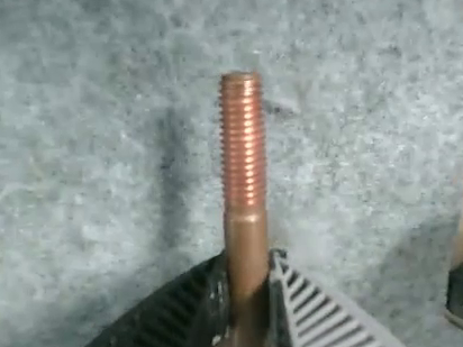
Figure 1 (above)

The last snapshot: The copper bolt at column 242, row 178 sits 108 mm from the camera.
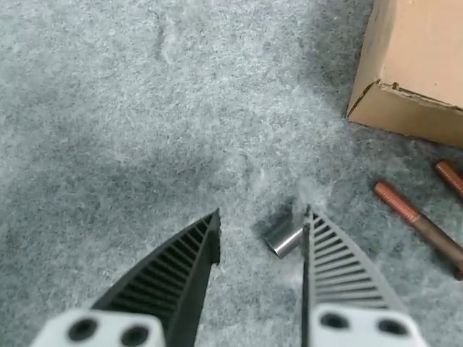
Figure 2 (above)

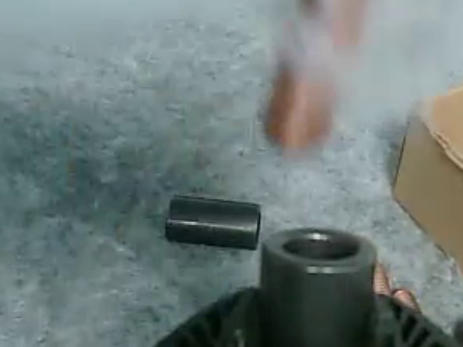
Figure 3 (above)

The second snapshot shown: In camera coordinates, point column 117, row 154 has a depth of 211 mm.
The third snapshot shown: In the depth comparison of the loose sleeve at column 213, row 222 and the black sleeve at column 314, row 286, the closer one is the black sleeve.
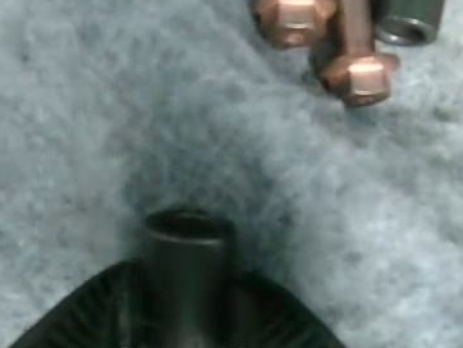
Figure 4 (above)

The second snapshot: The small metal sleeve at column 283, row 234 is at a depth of 188 mm.
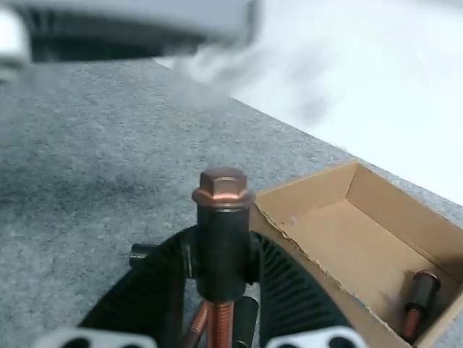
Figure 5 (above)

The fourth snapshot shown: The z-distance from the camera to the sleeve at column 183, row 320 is 116 mm.
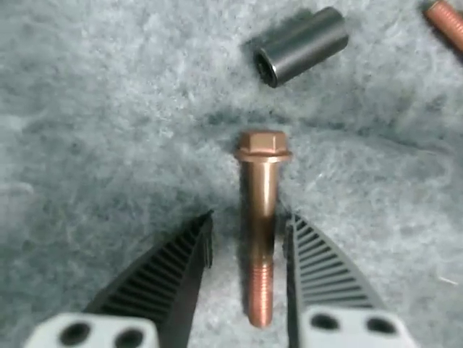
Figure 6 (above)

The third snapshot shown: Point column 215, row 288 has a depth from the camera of 274 mm.
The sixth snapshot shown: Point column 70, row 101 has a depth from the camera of 126 mm.
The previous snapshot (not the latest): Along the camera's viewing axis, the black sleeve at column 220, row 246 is 111 mm out.
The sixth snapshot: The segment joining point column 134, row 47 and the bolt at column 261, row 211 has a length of 80 mm.
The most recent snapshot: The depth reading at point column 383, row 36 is 130 mm.
